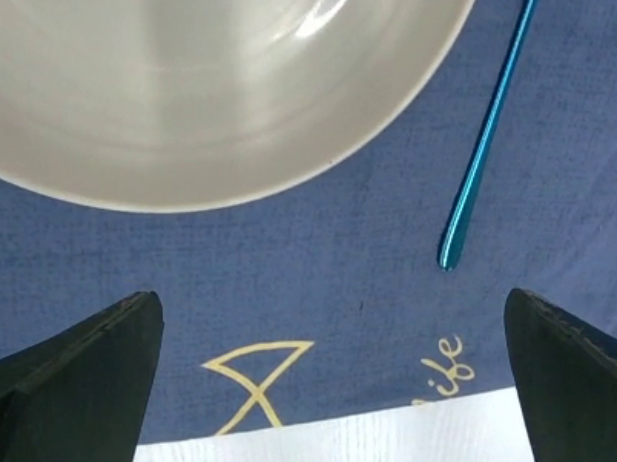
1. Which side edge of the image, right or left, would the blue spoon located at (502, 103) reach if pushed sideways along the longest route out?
left
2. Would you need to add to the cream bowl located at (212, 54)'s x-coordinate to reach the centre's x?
yes
